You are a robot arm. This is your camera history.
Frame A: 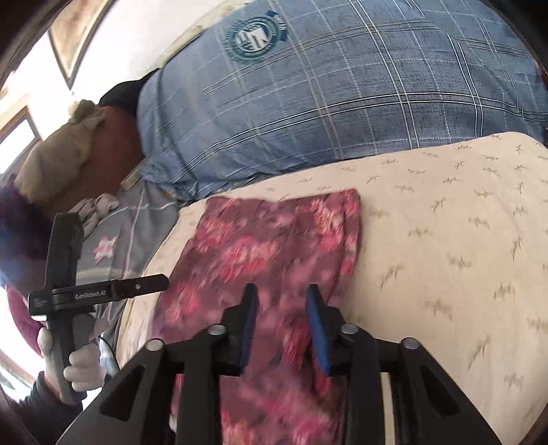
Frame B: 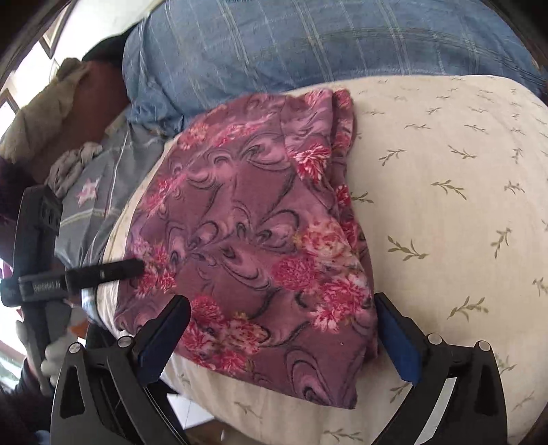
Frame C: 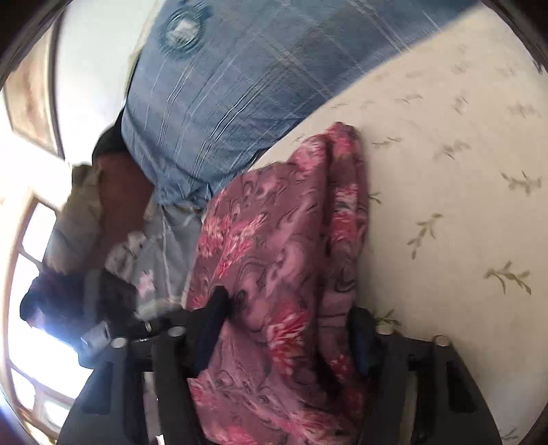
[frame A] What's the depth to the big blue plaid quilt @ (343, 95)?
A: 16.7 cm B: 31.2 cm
B
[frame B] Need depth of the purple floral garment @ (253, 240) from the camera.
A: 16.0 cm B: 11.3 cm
B
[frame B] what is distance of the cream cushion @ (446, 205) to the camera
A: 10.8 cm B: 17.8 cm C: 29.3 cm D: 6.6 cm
A
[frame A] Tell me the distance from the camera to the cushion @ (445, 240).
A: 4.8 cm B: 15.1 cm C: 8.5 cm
B
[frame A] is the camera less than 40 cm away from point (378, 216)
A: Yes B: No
A
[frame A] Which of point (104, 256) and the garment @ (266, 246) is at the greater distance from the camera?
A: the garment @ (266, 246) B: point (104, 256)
B
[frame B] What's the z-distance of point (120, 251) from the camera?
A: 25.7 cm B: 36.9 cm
A
